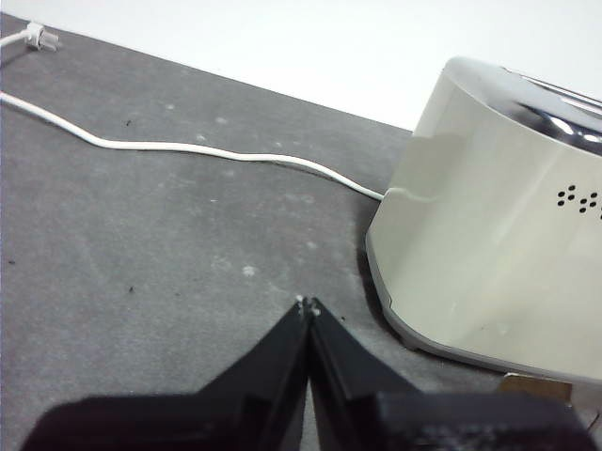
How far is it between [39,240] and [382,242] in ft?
0.808

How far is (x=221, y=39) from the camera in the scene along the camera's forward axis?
27.02 inches

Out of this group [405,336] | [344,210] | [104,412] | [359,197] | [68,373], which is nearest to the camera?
[104,412]

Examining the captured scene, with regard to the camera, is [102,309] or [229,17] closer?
[102,309]

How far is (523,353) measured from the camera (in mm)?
282

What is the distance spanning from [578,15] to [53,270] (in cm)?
83.8

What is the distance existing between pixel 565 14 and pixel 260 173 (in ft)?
1.994

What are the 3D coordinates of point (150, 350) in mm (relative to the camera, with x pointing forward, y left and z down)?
(245, 90, 72)

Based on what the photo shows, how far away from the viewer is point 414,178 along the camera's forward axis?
0.311 m

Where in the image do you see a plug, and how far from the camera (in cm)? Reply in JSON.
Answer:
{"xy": [40, 38], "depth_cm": 55.9}

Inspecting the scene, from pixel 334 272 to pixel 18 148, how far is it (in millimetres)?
289

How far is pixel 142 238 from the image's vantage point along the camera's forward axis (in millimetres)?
321

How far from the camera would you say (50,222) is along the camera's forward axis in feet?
1.002

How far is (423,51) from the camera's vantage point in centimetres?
72.5

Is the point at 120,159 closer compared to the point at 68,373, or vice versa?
the point at 68,373

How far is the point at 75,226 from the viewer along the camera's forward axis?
310 mm

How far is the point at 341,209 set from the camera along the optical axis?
45.5 cm

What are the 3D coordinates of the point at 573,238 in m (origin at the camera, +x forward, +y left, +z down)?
(0.234, -0.144, 0.007)
